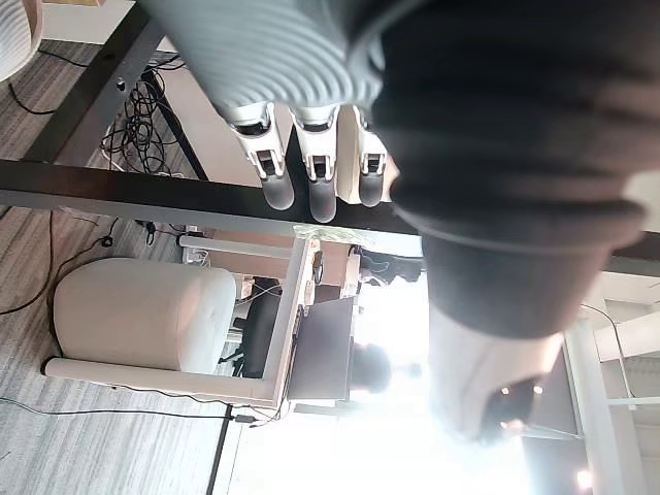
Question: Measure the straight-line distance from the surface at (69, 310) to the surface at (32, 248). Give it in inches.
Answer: 7.1 in.

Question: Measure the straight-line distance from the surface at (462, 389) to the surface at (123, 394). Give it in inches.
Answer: 59.5 in.

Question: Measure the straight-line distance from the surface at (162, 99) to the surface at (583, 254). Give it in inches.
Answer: 52.1 in.

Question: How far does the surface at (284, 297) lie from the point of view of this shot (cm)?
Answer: 95.0 cm.

